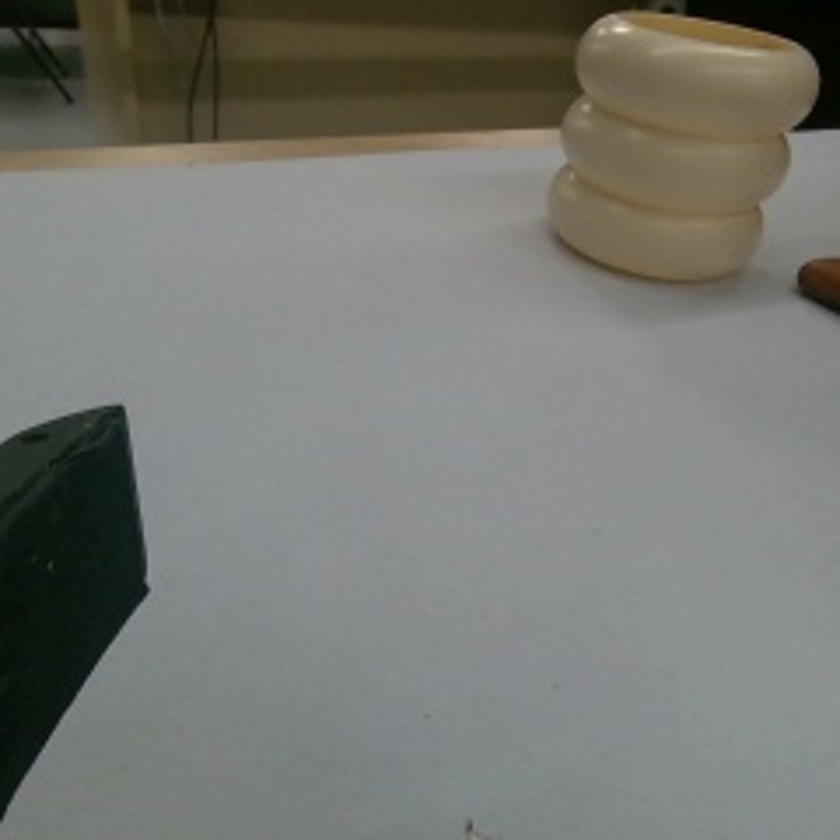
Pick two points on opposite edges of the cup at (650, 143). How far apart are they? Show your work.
Physical span: about 9.8 cm
Edge pixels: (561, 125), (784, 170)
Span in pixels = sqrt((784 - 561)^2 + (170 - 125)^2) = 227 px
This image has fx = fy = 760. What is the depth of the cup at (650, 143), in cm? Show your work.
Distance = focal length * physical span / span in pixels = 760 * 9.8 / 227 = 32.8 cm
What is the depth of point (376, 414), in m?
0.242
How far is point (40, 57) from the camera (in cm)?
303.0
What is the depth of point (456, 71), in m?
1.677
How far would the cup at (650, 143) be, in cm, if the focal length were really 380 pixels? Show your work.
Distance = focal length * physical span / span in pixels = 380 * 9.8 / 227 = 16.4 cm
